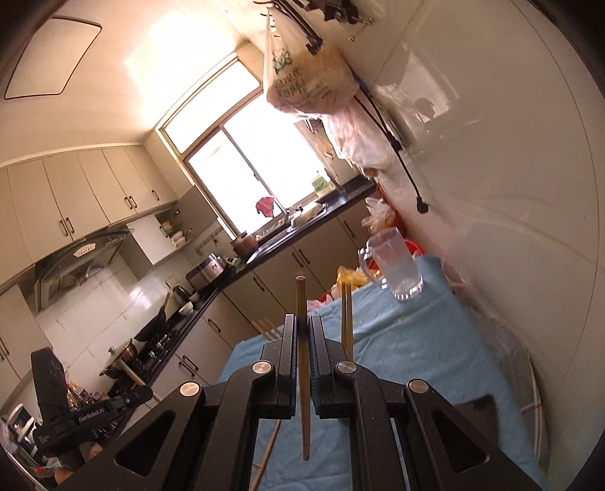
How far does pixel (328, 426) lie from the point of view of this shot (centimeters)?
Around 32.4cm.
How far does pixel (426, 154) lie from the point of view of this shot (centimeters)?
Around 41.1cm.
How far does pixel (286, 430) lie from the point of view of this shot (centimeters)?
Around 36.0cm.
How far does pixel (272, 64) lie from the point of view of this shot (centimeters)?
Around 41.2cm.
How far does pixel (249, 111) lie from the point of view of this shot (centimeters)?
Around 183.4cm.
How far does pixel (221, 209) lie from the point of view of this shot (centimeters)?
Around 223.2cm.
